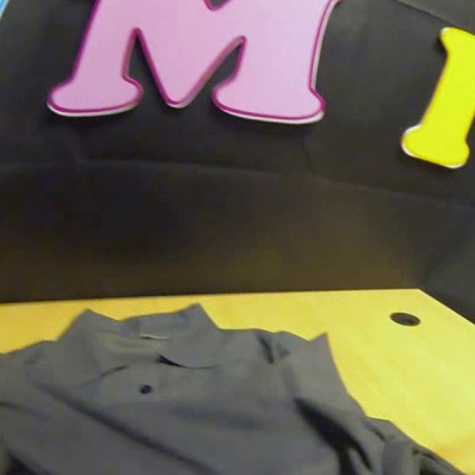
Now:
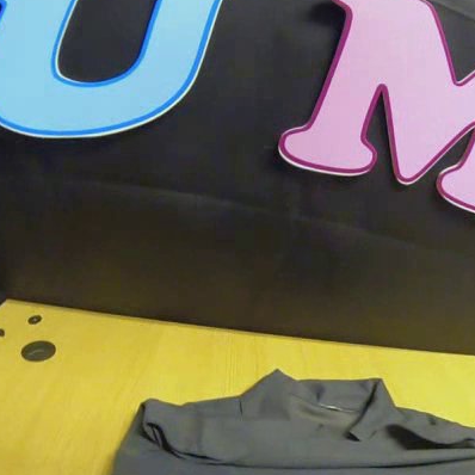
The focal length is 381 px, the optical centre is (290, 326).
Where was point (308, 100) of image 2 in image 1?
[71, 58]
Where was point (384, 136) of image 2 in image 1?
[146, 69]
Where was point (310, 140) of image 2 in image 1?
[75, 89]
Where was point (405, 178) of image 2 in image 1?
[175, 101]
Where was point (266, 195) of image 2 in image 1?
[51, 149]
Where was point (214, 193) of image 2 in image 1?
[10, 161]
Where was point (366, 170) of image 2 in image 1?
[134, 102]
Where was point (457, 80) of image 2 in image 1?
[213, 6]
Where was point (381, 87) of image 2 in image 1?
[135, 30]
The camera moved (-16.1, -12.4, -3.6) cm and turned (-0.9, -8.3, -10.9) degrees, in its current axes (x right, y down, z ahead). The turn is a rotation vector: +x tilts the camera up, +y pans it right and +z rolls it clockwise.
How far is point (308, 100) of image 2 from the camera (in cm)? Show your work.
In image 1: (71, 58)
Lens distortion: too large to triangulate
Depth ≈ 34.8 cm
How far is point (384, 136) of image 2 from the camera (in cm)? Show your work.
In image 1: (146, 69)
Lens distortion: too large to triangulate
Depth ≈ 38.2 cm
